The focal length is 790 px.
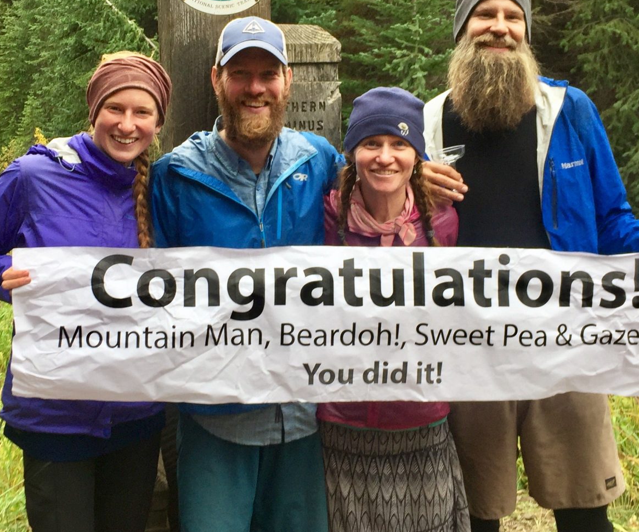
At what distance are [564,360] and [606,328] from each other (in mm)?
211

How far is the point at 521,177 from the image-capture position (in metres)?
3.05

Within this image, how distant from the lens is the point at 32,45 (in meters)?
28.0

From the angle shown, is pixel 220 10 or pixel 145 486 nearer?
pixel 145 486

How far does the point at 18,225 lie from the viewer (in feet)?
8.96

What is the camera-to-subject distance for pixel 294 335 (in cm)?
292

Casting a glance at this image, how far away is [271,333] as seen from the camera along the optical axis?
2.91 meters

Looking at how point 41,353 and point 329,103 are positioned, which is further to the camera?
point 329,103

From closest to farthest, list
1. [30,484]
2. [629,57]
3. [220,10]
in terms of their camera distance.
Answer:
[30,484], [220,10], [629,57]

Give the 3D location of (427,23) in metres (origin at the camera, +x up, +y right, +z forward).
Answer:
(3.76, 1.66, 11.99)

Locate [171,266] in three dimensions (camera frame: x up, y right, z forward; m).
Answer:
(0.00, -0.53, 2.84)

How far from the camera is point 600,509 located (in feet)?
10.3

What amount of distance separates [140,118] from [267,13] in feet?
4.28

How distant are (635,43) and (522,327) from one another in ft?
43.8

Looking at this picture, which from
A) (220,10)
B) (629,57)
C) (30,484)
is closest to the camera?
(30,484)

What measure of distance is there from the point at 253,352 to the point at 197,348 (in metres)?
0.20

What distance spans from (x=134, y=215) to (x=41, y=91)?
2489 cm

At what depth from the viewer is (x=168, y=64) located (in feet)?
12.4

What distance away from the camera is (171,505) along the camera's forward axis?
3442 millimetres

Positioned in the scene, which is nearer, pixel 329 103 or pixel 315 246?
pixel 315 246

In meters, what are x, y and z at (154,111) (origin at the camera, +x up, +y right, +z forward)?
(0.55, -0.58, 2.76)

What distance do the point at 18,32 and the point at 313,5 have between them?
19.1 m

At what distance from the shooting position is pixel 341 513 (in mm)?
2876
